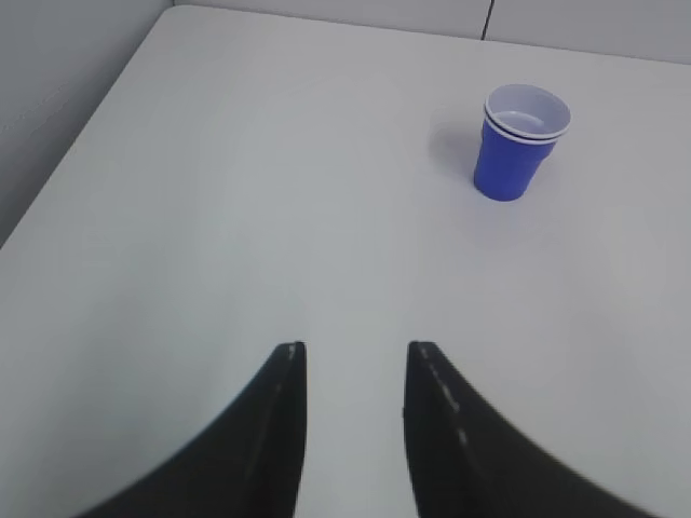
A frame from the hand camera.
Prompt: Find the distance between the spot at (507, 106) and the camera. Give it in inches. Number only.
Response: 18.5

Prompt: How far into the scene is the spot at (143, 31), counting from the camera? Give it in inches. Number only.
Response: 24.8

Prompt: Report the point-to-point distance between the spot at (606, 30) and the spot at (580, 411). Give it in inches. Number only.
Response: 18.5

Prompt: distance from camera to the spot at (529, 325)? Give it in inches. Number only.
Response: 15.8

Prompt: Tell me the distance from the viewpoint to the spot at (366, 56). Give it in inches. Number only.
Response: 24.1

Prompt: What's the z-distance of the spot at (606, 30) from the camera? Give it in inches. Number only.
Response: 24.6

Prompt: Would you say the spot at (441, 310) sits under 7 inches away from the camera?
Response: No

